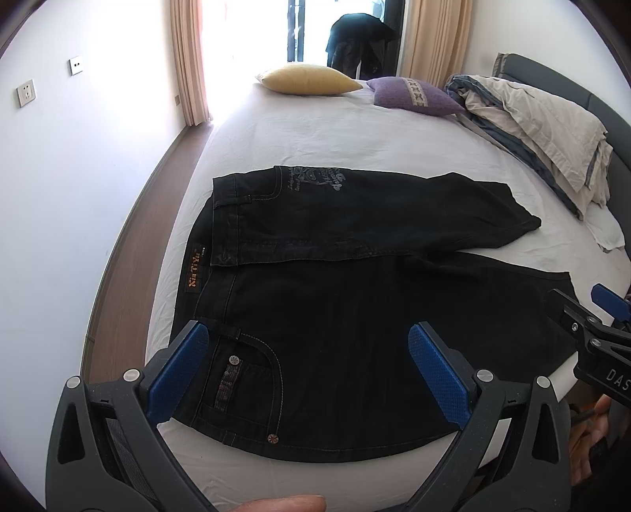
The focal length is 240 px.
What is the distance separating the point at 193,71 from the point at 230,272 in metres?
2.35

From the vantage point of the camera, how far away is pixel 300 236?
0.32 metres

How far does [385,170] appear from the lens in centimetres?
49.1

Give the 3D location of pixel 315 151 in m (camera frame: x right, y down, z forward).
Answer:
(0.011, -0.233, 0.517)

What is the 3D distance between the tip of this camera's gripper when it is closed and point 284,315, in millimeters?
127

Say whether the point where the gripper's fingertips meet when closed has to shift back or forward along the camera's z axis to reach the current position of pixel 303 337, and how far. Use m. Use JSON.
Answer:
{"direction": "forward", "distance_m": 0.109}

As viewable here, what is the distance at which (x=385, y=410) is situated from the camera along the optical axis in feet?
0.67

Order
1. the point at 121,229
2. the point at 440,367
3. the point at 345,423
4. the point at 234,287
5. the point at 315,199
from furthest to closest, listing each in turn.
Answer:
1. the point at 121,229
2. the point at 315,199
3. the point at 234,287
4. the point at 345,423
5. the point at 440,367

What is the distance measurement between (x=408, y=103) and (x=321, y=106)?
38.7 centimetres

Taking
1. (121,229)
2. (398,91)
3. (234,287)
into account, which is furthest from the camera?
(121,229)

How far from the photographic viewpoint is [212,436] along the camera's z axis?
0.17 metres

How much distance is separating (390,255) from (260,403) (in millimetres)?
233

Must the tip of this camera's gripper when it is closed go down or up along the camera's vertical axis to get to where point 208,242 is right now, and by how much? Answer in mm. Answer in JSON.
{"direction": "up", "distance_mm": 50}

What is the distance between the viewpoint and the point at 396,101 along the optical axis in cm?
81.7

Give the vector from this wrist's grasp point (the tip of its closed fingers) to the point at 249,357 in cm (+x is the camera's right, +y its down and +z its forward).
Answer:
(-5.9, 6.5, 8.9)

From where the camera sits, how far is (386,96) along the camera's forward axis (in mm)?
825

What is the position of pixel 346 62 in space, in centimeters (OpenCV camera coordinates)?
(36.7, -199.6, 195.0)

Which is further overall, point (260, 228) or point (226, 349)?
point (260, 228)

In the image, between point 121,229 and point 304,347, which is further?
point 121,229

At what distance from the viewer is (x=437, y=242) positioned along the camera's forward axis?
0.32 metres

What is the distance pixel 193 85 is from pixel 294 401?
8.240ft

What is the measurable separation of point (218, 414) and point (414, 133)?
83.3 centimetres

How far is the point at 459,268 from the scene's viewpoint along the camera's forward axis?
30.1 cm

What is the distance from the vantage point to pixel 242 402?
0.625ft

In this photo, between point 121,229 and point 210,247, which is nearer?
point 210,247

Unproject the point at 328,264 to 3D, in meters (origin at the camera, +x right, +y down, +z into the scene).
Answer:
(0.021, 0.012, 0.294)

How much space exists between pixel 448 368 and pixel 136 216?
172.3 centimetres
